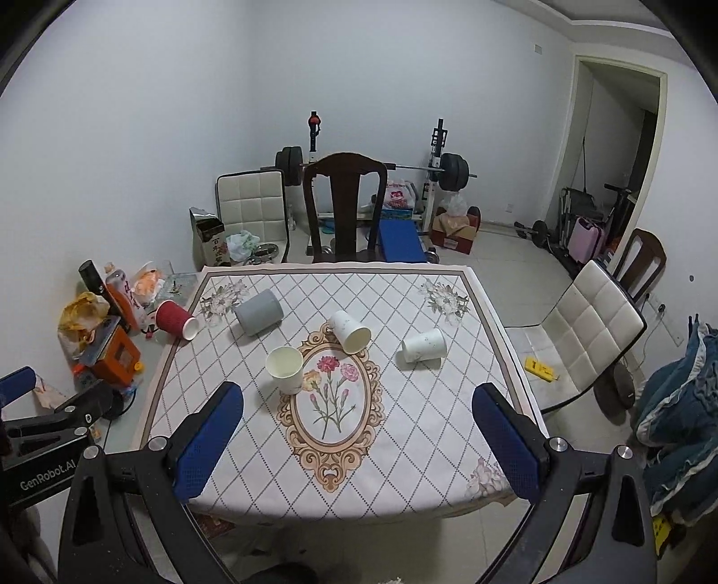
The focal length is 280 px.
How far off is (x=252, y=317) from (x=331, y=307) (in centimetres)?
21.3

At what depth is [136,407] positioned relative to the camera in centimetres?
47.3

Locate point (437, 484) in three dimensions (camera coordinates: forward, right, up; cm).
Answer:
(41.3, 14.7, -32.5)

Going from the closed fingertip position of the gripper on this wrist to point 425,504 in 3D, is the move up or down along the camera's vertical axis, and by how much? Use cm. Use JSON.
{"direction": "down", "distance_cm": 31.4}

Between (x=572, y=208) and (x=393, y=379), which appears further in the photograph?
(x=572, y=208)

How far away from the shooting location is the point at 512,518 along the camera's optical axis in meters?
0.782

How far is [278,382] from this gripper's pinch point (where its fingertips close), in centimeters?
40.9

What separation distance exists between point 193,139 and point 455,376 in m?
1.438

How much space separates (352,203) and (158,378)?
45.87 inches

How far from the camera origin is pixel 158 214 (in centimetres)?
83.9

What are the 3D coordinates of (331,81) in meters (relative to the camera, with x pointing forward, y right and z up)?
(1.650, -0.196, 1.767)

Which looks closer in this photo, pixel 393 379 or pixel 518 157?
pixel 393 379

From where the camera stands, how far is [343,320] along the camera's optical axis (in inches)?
24.47

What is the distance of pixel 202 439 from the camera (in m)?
0.077

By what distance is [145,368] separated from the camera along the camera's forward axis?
0.554 meters

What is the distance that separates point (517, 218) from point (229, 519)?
3.364 m

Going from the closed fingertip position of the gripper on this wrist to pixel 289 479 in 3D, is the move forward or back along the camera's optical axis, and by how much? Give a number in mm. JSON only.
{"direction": "forward", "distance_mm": 285}

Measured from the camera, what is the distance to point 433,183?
2110mm

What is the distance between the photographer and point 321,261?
148.9cm

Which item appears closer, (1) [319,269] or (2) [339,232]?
(1) [319,269]

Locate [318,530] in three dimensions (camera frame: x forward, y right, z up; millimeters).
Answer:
(806, -147, -876)

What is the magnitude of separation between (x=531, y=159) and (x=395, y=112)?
58.92 inches

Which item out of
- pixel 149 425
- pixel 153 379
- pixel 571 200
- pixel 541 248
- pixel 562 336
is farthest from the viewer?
pixel 541 248

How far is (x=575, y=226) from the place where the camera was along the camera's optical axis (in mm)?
2092

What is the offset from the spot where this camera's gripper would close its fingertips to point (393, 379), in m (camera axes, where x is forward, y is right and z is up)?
(0.451, 0.078, -0.123)

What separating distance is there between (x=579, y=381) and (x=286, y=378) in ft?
3.657

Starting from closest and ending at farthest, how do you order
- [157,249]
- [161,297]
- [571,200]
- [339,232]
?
[161,297] < [157,249] < [339,232] < [571,200]
